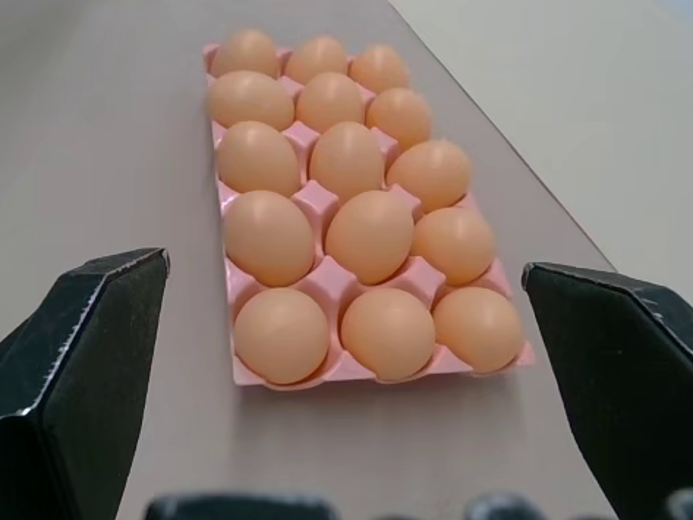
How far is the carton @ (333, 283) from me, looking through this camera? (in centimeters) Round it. 26 cm.
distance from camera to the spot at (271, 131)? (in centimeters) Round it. 29 cm.
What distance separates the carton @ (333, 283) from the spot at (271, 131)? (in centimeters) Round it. 9 cm.
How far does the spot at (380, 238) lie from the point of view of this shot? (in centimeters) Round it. 27 cm.
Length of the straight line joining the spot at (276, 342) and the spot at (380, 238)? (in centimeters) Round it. 7 cm.
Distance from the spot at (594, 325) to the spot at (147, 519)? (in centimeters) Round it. 6 cm.
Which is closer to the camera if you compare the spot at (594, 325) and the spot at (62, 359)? The spot at (62, 359).
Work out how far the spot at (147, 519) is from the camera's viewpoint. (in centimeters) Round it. 5 cm.
